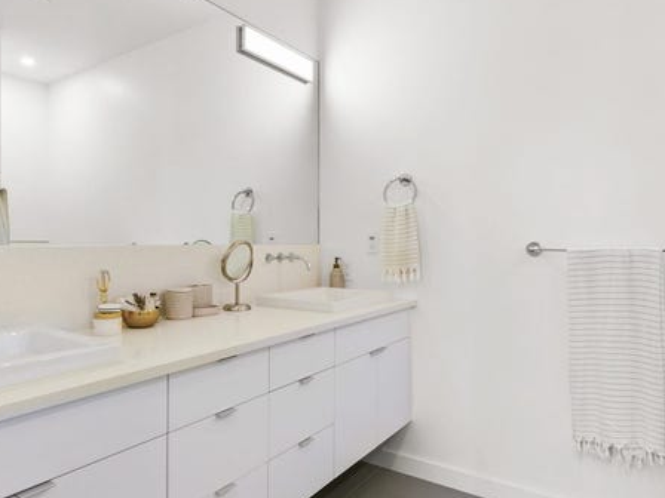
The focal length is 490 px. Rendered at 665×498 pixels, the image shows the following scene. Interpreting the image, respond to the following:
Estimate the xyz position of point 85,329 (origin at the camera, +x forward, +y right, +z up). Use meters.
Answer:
(1.54, -0.82, -0.27)

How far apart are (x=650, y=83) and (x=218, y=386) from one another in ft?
6.35

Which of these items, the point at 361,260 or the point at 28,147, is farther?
the point at 361,260

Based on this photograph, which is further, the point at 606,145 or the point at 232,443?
the point at 606,145

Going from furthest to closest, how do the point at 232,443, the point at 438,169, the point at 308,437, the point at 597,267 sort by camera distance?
1. the point at 438,169
2. the point at 597,267
3. the point at 308,437
4. the point at 232,443

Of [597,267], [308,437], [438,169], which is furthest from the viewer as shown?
[438,169]

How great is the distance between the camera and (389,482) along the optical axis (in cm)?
242

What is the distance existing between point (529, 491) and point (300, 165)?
6.12ft

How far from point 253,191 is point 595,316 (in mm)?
1550

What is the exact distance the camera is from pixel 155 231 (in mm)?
1852

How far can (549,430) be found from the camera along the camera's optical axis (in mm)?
2209

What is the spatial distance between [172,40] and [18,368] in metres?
1.47

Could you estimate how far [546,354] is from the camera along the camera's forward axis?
221 centimetres

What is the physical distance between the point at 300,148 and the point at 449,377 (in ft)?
4.55

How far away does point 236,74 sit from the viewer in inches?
90.2

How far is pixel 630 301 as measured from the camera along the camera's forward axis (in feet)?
6.59

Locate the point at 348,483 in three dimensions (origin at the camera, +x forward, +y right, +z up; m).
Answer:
(2.37, 0.06, -1.13)

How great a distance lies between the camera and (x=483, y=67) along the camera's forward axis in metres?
2.33

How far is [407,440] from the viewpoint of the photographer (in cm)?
253

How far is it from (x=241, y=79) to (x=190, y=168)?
0.57 m

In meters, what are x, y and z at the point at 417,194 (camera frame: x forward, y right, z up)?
(2.48, 0.40, 0.26)

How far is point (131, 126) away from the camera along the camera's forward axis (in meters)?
1.77

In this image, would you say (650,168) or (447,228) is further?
(447,228)
